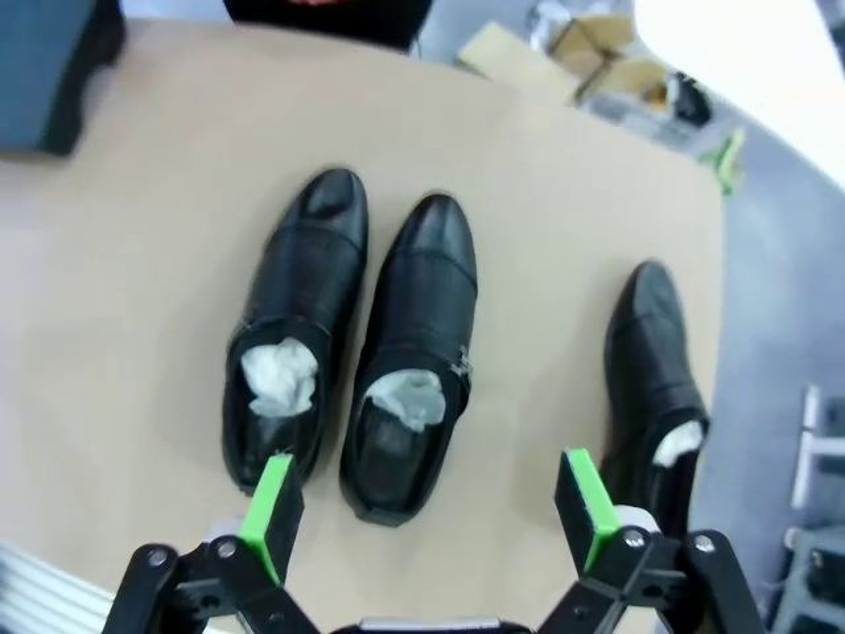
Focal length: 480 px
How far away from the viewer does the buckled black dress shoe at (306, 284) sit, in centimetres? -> 34
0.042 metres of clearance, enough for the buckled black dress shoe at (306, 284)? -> Nope.
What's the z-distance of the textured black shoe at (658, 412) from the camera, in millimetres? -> 350
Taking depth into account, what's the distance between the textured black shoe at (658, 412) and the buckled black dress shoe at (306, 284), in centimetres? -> 29
